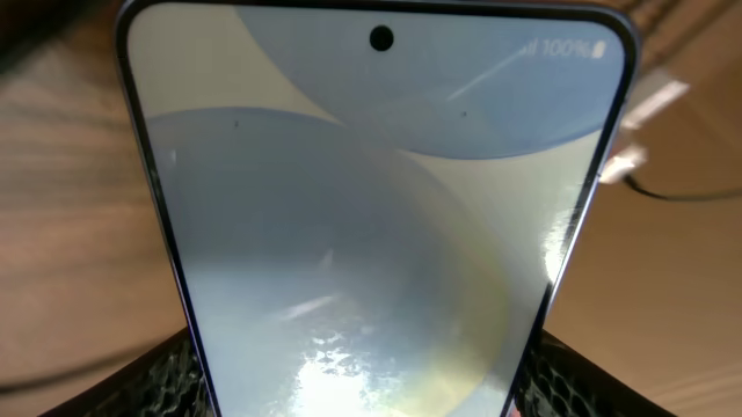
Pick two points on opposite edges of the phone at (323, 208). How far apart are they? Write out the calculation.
Real size ~ 7.6 cm
Opposite edges: (157, 208), (584, 208)
Size in the image = 584 - 157 = 427 px
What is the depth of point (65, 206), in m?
0.102
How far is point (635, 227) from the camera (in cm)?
69.4
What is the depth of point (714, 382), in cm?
64.5
